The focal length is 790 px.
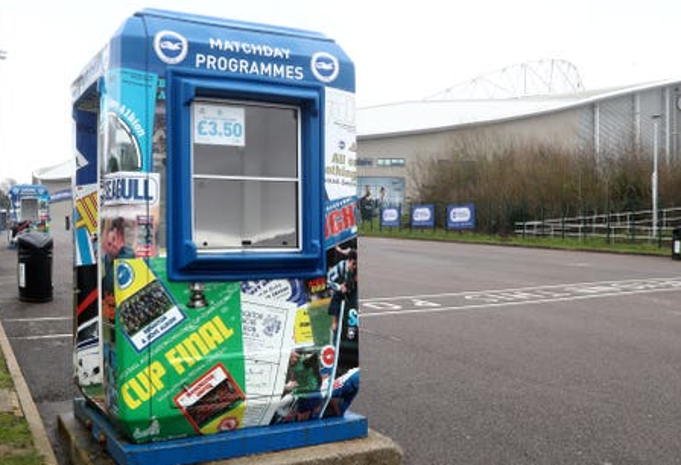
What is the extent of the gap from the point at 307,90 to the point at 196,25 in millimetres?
761

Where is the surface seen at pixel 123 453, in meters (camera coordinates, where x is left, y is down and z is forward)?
(1.22, 1.25, 4.38)

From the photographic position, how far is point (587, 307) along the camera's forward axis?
1393cm

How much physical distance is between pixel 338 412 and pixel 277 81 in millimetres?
2137

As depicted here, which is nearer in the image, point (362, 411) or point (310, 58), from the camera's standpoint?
point (310, 58)

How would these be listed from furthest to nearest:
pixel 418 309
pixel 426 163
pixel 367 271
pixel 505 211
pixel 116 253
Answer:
pixel 426 163, pixel 505 211, pixel 367 271, pixel 418 309, pixel 116 253

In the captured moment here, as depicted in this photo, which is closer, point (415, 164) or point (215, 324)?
point (215, 324)

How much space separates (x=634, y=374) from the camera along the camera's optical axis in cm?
824

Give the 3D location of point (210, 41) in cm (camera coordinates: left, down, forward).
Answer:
(75, -111, 458)

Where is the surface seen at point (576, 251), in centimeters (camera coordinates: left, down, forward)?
(-972, 79, 3297)

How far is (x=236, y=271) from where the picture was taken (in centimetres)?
461

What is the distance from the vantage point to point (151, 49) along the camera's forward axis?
438 cm

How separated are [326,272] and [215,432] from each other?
1.18 m

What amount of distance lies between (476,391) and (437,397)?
46 cm

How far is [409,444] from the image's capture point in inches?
227

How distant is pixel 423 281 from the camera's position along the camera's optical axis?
62.5 ft

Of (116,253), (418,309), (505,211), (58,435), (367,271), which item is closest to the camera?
(116,253)

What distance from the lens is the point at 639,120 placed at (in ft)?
245

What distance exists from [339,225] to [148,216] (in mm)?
1243

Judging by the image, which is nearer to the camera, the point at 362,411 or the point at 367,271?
the point at 362,411

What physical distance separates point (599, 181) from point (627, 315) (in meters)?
33.6

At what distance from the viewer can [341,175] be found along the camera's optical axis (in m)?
5.01

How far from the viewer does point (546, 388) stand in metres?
7.61
